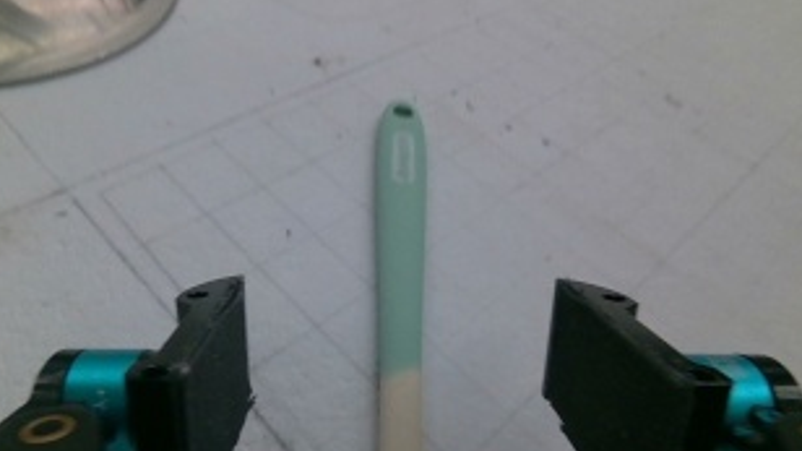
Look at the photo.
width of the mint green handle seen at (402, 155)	1.4 cm.
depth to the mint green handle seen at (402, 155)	18.3 cm.
